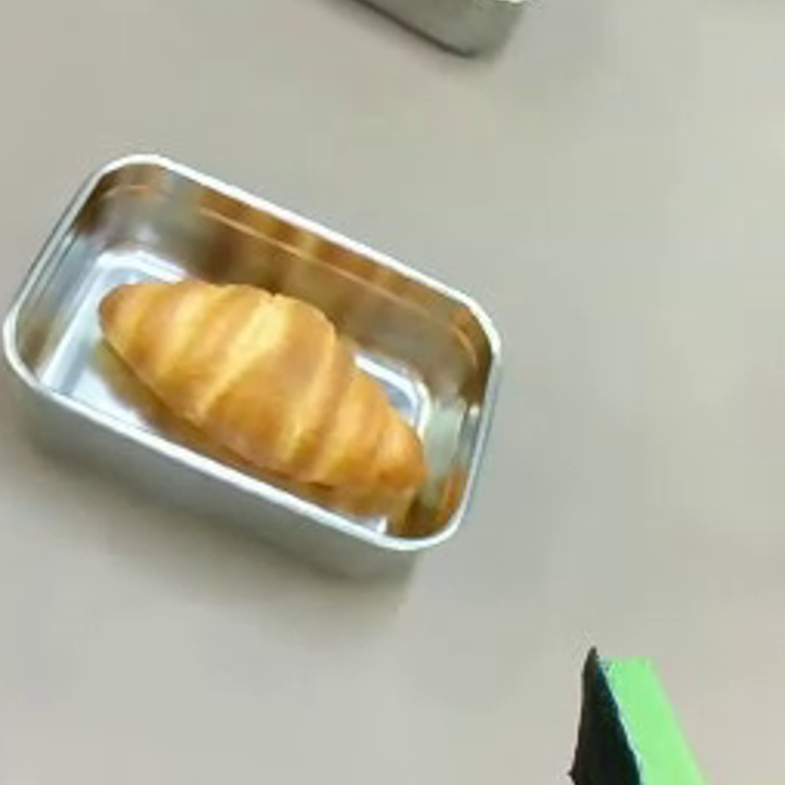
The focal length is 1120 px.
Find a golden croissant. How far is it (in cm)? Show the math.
Location: (245, 366)
Opposite edges: (112, 291), (425, 467)
Apparent span = sqrt((425 - 112)**2 + (467 - 291)**2) = 359 px
Real span ~ 14.9 cm
Distance from the camera = focal length * real span / apparent span = 1120 * 14.9 / 359 = 46.5 cm
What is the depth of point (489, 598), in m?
0.463
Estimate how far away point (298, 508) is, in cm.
40.4
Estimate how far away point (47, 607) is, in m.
0.409
